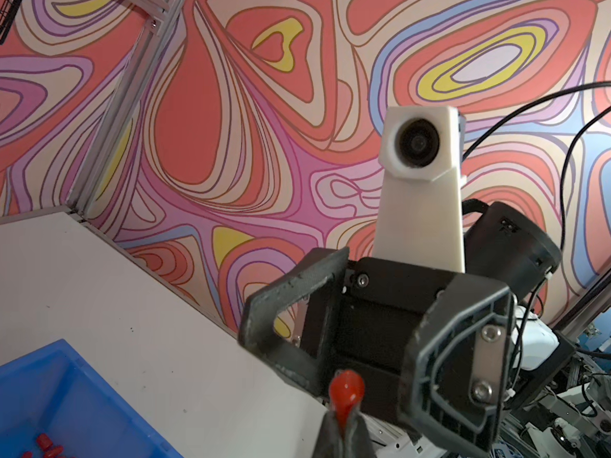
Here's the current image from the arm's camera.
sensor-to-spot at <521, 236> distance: 22 centimeters.
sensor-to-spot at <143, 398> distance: 57 centimeters.
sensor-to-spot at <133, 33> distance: 73 centimeters.
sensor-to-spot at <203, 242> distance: 84 centimeters.
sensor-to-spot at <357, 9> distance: 66 centimeters.
